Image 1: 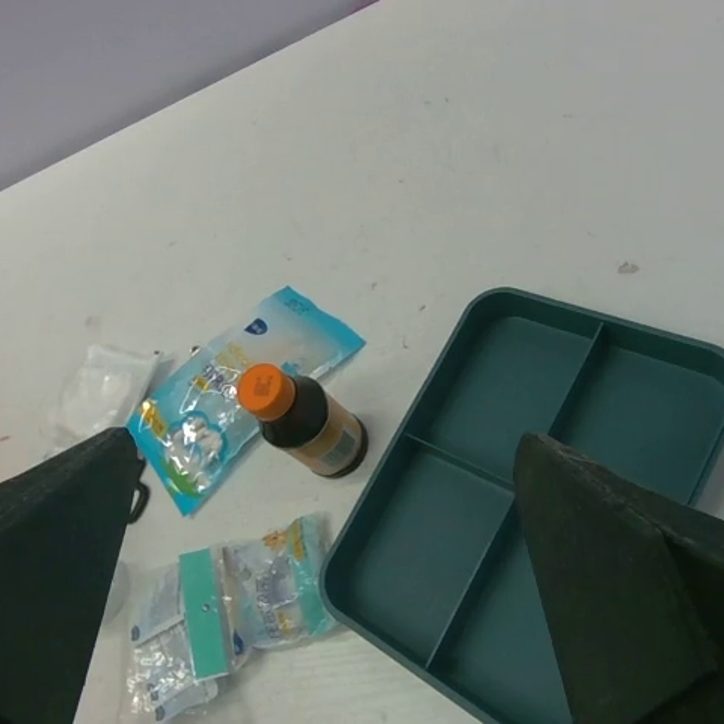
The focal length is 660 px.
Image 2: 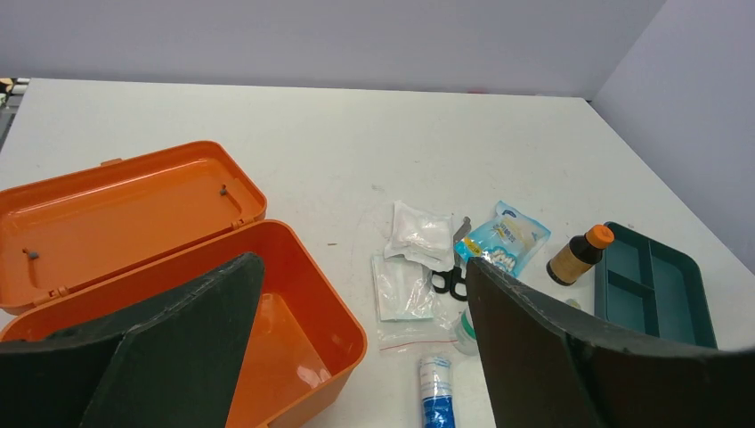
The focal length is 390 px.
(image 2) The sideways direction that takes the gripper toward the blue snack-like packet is right.
